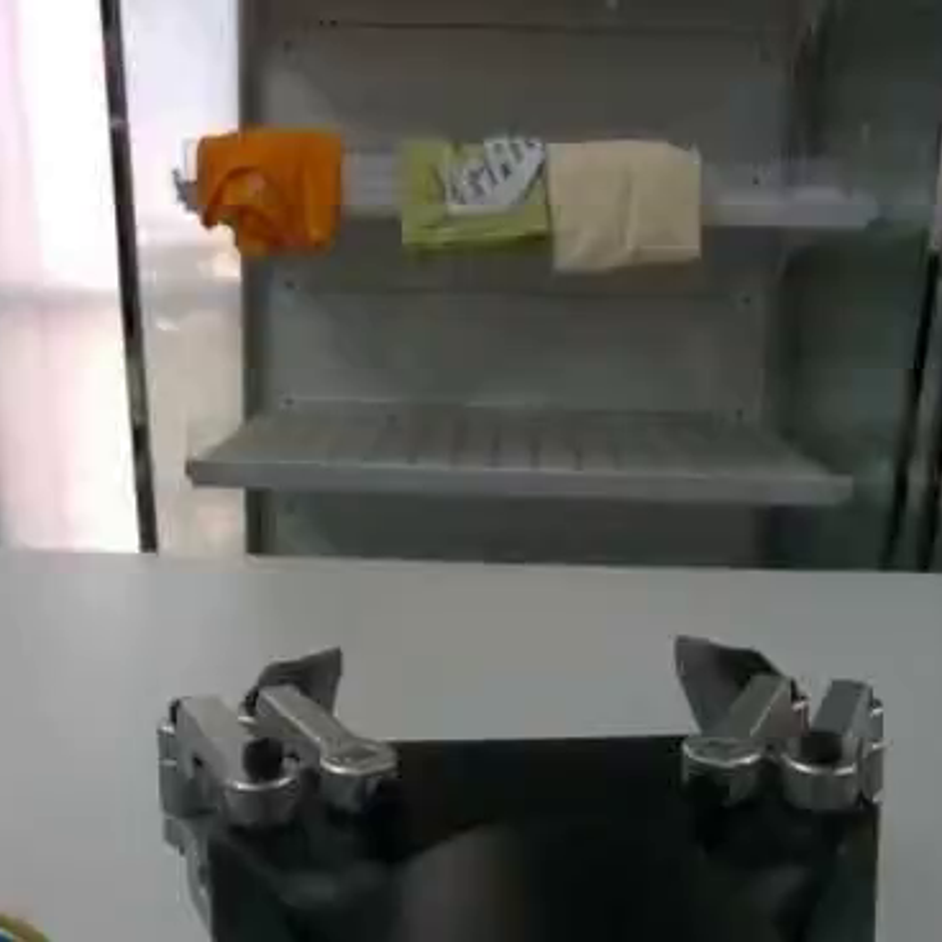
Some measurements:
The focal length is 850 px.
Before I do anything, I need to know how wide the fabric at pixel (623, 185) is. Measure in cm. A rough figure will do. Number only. 19
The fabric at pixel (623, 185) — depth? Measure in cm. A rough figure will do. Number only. 106
